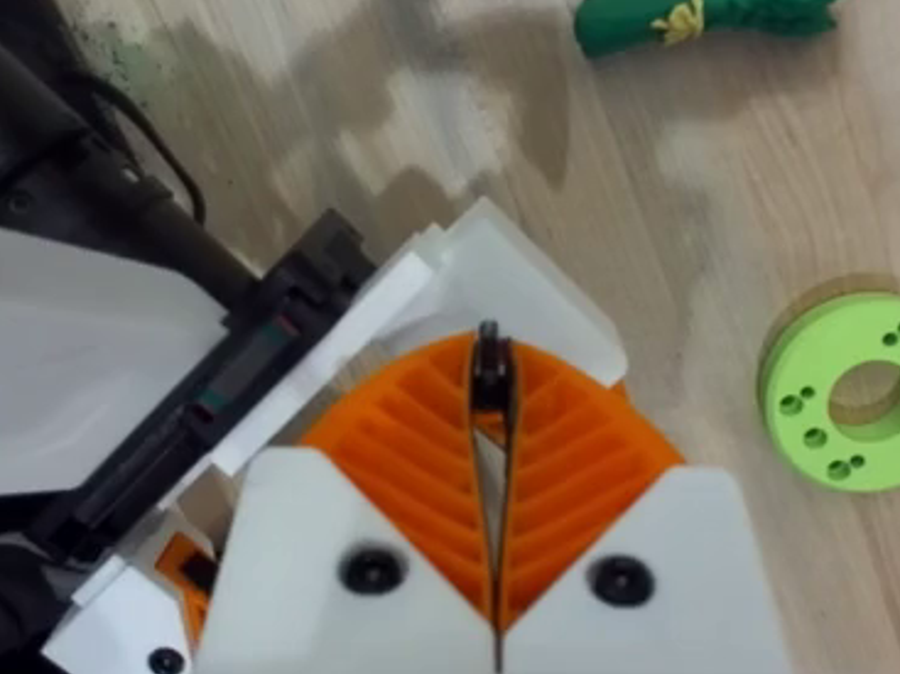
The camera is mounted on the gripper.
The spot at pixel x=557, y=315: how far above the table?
18.6 cm

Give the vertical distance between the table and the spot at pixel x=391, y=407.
25.9 cm

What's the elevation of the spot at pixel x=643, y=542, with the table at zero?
29.4 cm

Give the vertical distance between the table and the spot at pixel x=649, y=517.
28.8 cm

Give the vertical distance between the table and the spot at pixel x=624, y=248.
0.0 cm

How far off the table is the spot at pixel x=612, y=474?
27.6 cm

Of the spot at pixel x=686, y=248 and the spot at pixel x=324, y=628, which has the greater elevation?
The spot at pixel x=324, y=628

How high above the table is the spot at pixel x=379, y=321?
19.9 cm

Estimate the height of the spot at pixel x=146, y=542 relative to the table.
17.7 cm

